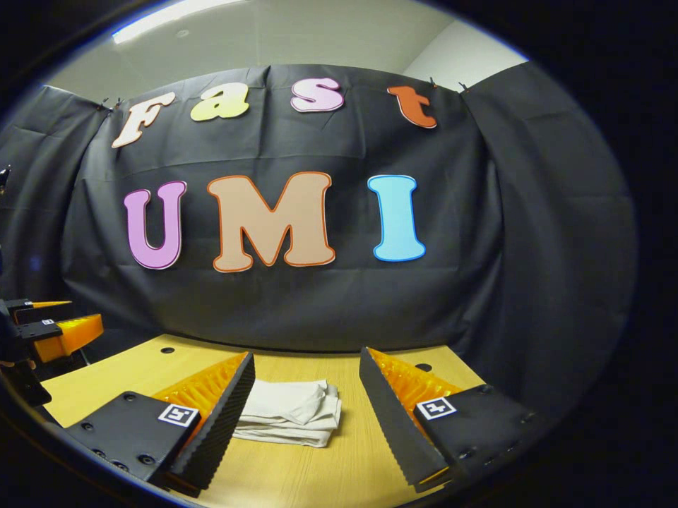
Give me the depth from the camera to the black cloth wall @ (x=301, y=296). Around 64.6 centimetres
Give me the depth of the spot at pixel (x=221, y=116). Around 52.4 centimetres
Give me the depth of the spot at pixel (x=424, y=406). Around 6.9 centimetres
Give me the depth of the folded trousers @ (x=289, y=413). Around 35.1 centimetres
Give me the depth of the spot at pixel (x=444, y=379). Around 47.6 centimetres
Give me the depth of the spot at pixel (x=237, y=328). Around 64.8 centimetres
